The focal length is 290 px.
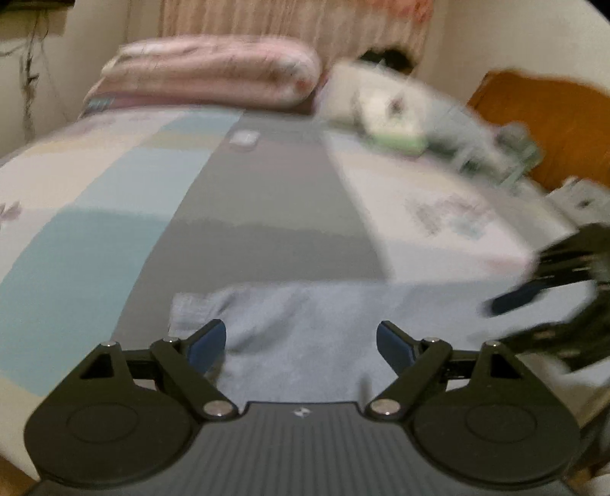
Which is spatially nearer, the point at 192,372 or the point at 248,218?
the point at 192,372

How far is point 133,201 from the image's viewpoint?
31.0cm

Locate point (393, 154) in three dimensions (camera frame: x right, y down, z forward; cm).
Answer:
(24.9, -28.3, 71.1)

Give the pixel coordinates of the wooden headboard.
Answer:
[541, 115]

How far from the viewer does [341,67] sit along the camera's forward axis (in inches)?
34.71

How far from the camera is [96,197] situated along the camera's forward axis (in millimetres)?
305

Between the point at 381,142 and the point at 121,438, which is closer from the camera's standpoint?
the point at 121,438

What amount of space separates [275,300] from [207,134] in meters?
0.527

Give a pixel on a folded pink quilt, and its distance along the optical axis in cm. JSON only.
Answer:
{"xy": [214, 76], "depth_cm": 78.4}

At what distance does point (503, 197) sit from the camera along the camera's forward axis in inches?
26.11

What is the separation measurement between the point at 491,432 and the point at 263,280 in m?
0.214

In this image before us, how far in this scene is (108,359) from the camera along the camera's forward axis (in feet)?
0.240

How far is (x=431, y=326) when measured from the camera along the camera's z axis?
8.77 inches

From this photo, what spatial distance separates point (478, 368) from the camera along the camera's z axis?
0.232 feet

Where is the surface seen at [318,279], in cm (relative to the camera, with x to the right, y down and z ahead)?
(1.5, 1.9, 25.4)

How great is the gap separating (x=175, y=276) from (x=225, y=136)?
0.458 metres

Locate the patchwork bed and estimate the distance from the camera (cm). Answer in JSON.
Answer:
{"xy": [267, 214], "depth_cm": 33.1}

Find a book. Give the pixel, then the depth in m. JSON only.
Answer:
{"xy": [393, 115], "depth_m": 0.755}

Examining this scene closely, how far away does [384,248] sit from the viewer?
31.5 centimetres

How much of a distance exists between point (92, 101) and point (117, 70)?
193 mm

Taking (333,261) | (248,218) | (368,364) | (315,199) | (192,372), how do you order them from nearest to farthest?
(192,372) < (368,364) < (333,261) < (248,218) < (315,199)

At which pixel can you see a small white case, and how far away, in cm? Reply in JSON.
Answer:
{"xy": [244, 138], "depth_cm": 54.5}
